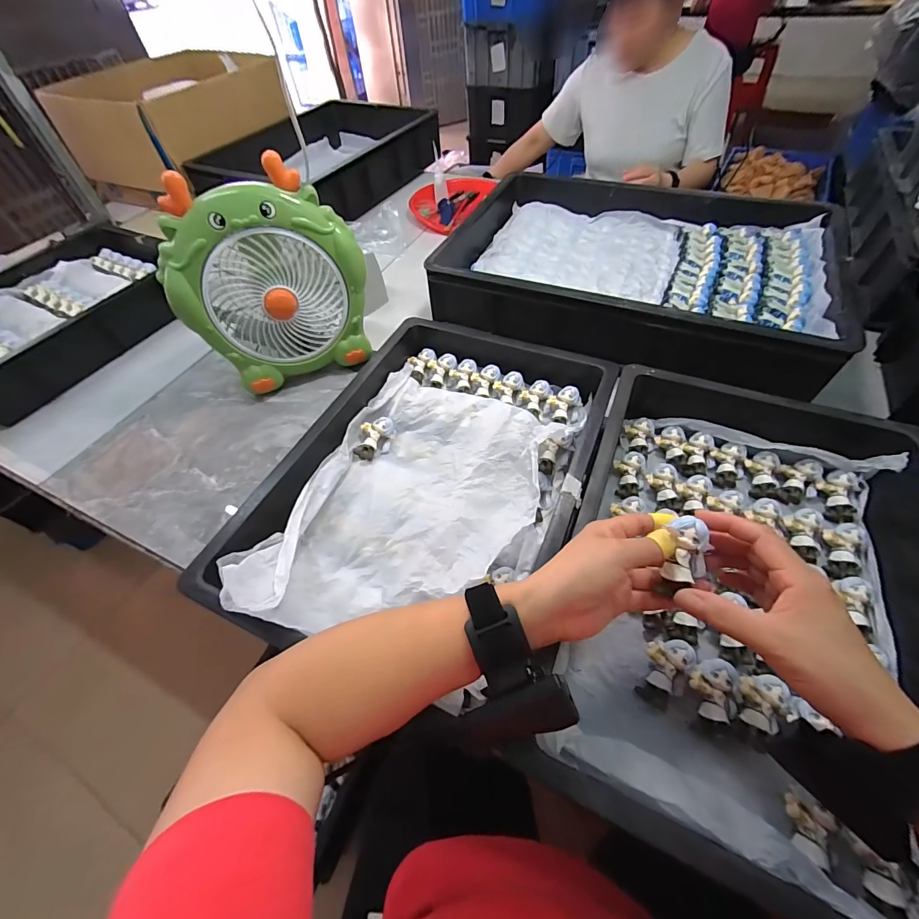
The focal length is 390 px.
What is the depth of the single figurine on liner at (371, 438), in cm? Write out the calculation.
Edges: (369, 421), (369, 461)
True size ≈ 5.2 cm
Size in the image = 461 - 421 = 40 px
Distance = focal length × true size / size in the image = 390 × 5.2 / 40 = 50.7 cm
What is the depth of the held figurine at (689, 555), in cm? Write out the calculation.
Edges: (686, 515), (686, 587)
True size ≈ 5.4 cm
Size in the image = 587 - 515 = 72 px
Distance = focal length × true size / size in the image = 390 × 5.4 / 72 = 29.2 cm
